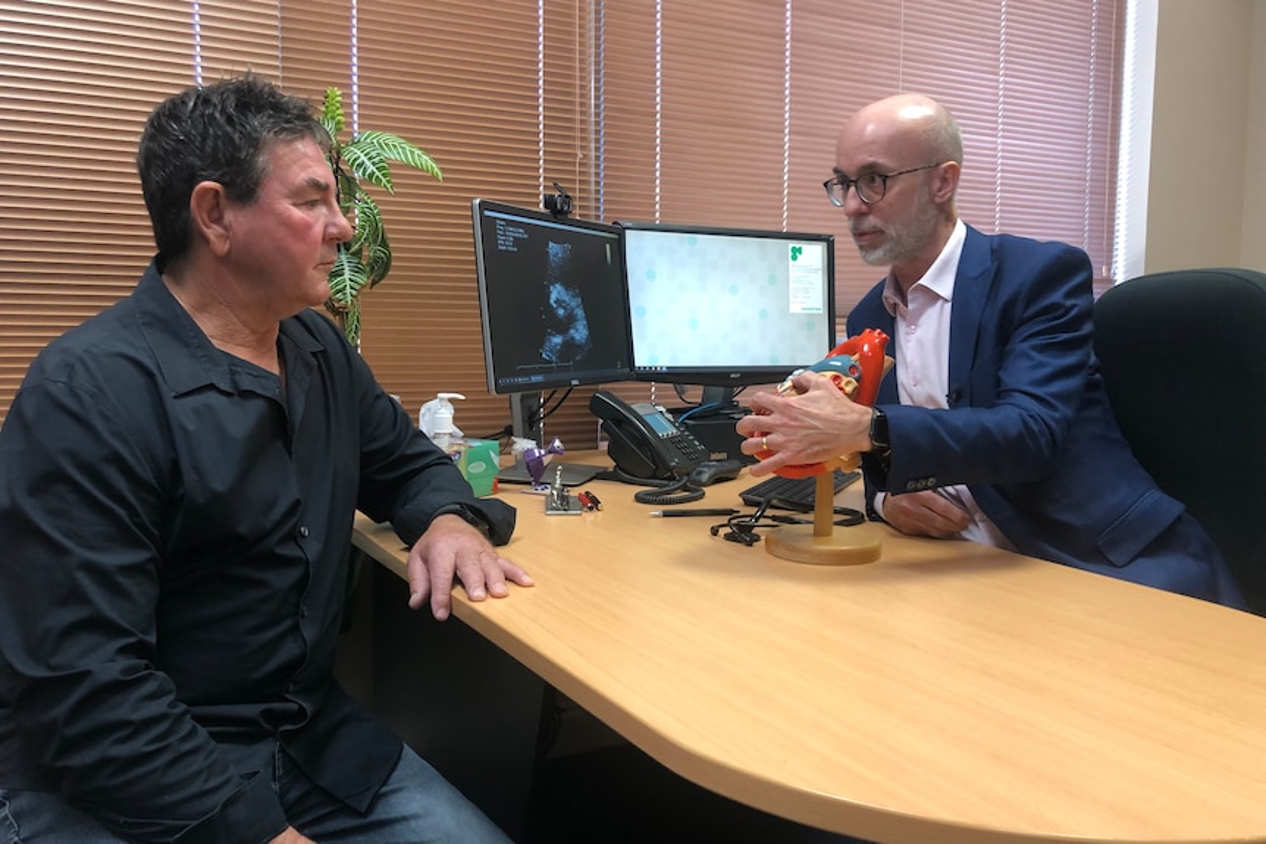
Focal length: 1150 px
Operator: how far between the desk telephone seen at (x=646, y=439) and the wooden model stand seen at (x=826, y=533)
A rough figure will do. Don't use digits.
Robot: fifty-four centimetres
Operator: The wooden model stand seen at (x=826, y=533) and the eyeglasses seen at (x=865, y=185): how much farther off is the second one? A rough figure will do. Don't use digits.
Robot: twenty-nine centimetres
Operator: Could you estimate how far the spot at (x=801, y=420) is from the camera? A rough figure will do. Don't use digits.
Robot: one hundred forty-seven centimetres
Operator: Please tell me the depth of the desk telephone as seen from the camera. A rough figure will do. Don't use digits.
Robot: two hundred four centimetres
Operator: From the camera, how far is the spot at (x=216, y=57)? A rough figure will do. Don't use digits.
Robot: two hundred twenty-one centimetres
